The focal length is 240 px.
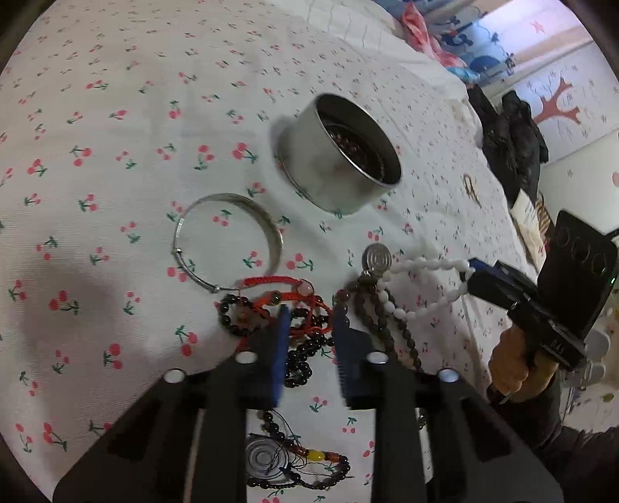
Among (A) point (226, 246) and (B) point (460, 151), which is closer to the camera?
(A) point (226, 246)

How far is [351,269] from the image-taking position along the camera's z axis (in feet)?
0.589

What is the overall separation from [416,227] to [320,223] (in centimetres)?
13.1

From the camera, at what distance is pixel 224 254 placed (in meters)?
0.138

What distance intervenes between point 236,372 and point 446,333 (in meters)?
0.238

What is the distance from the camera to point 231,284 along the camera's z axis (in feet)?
0.445

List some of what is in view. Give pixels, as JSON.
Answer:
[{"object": "silver bangle", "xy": [228, 242]}, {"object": "red cord bracelet", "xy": [287, 295]}, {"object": "cherry-print bedsheet", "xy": [117, 116]}]

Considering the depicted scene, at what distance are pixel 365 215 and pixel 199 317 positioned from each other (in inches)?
6.15

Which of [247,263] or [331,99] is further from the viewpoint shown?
[331,99]

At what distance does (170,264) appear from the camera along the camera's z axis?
0.382ft

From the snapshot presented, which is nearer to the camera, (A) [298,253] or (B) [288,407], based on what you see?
(B) [288,407]

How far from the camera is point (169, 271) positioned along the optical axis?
0.115 metres

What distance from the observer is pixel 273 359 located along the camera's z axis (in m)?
0.076

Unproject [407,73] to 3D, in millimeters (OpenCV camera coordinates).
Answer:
(260, -463, 448)

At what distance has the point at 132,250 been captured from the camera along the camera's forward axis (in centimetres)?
10.4

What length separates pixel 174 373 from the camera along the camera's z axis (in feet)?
0.217

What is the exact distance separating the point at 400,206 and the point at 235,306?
194 mm

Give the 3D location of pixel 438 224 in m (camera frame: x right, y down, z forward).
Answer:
(0.171, -0.036, 0.276)
